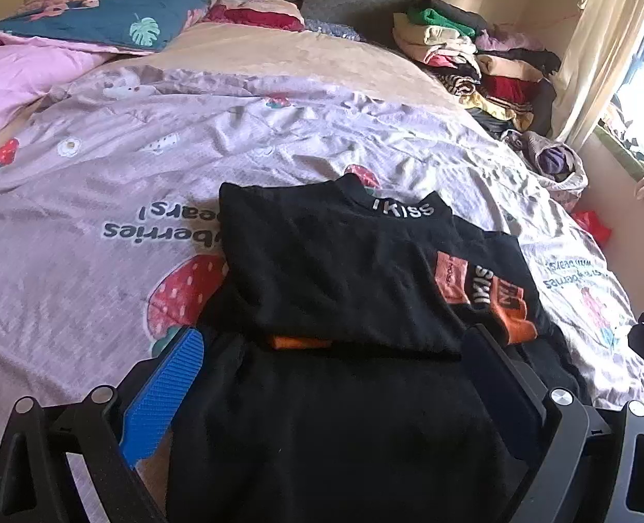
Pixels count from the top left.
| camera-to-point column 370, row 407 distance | 211 millimeters |
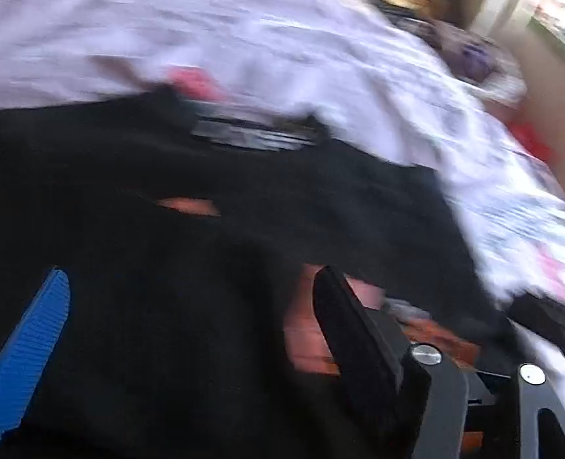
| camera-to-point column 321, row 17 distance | 580 millimeters |
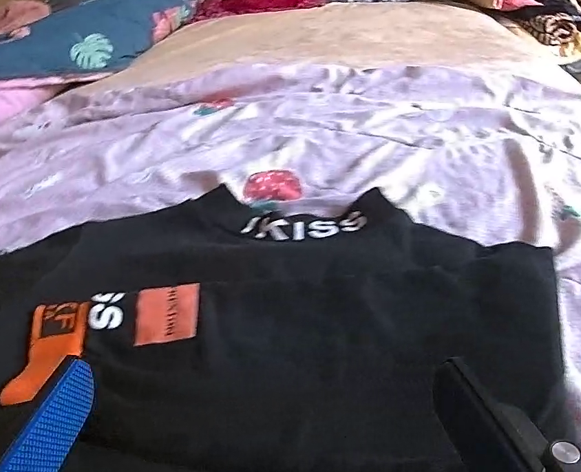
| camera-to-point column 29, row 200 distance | 411 millimeters |
